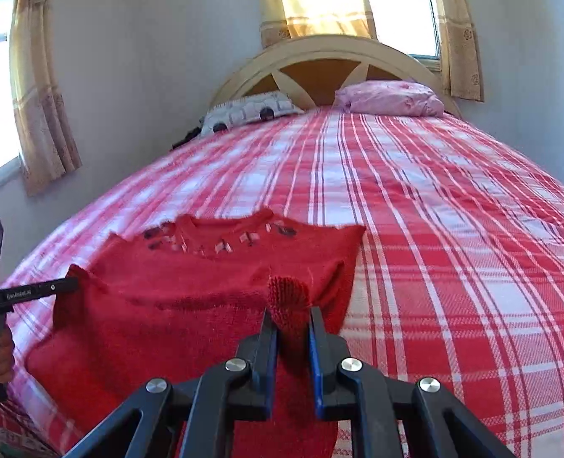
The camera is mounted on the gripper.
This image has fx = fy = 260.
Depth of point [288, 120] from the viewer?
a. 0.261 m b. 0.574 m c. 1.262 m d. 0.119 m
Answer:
c
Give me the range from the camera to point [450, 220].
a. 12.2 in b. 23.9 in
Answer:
a
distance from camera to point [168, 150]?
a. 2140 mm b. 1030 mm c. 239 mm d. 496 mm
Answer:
a
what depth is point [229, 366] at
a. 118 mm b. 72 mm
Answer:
b
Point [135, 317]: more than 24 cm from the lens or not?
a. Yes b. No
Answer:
b
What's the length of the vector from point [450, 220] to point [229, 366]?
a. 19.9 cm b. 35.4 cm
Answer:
b
